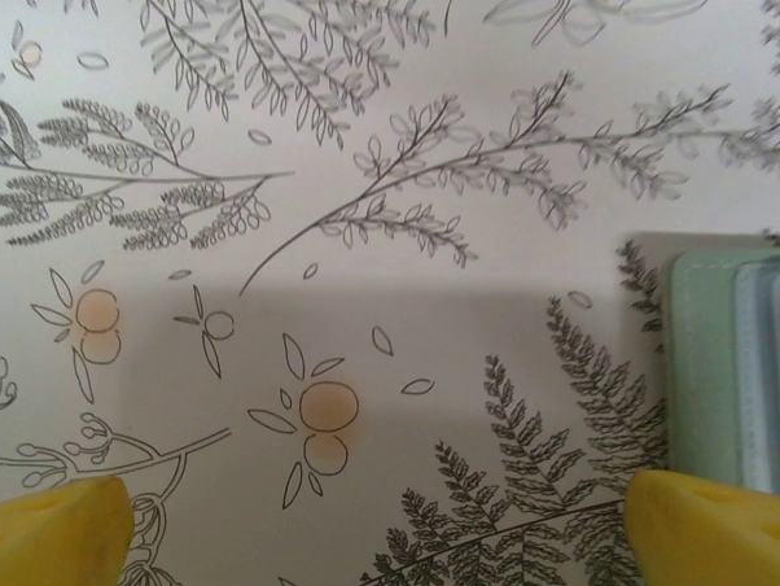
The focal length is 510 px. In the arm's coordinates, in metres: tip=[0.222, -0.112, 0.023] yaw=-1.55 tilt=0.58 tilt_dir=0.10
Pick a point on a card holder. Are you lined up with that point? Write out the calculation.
Card holder: at (715, 363)
Going straight down, the gripper lands at: (382, 482)
Offset right in the picture ≈ 0.070 m
Offset up in the picture ≈ 0.025 m
Picture right, in the arm's axes = (cos(yaw), sin(yaw)) = (cos(-1.55), sin(-1.55)) = (0.021, -1.000)
Picture up, in the arm's axes = (-sin(yaw), cos(yaw)) = (1.000, 0.021)
Move = offset right × picture right + offset up × picture up = 0.070 × (0.021, -1.000) + 0.025 × (1.000, 0.021) = (0.026, -0.069) m
Goal = tip + move = (0.222, -0.112) + (0.026, -0.069) = (0.248, -0.181) m
Length of the move = √(0.026² + (-0.069)²) = 0.074 m
Lined up (within 0.02 m)? 0.074 ≥ 0.02, so no
